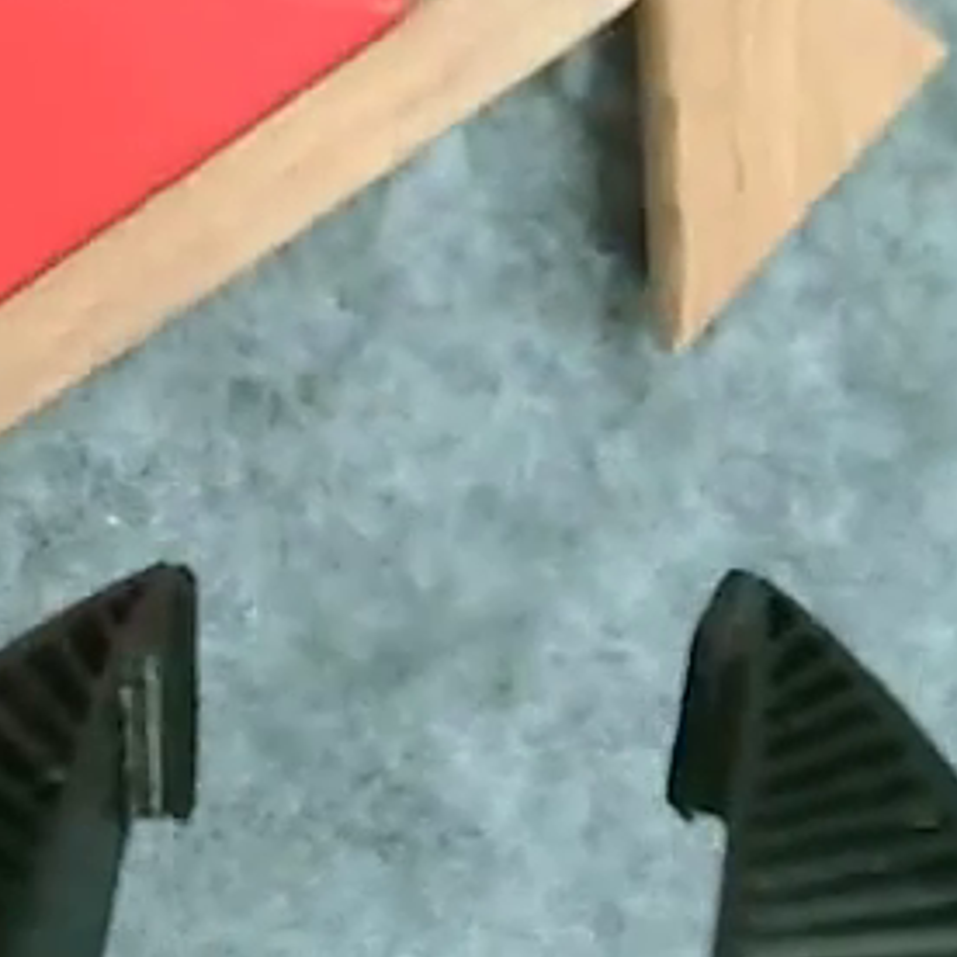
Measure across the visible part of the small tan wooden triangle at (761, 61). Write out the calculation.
Physical size ~ 2.5 cm
Edge pixels: (643, 68), (941, 52)
Size in pixels = sqrt((941 - 643)**2 + (68 - 52)**2) = 298 px
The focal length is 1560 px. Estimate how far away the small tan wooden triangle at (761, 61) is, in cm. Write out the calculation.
Distance from the camera = focal length * physical size / size in pixels = 1560 * 2.5 / 298 = 13.1 cm
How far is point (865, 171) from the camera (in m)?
0.142
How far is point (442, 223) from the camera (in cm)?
14.4
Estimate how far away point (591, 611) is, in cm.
15.8
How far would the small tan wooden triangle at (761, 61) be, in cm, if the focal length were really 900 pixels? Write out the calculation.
Distance from the camera = focal length * physical size / size in pixels = 900 * 2.5 / 298 = 7.6 cm
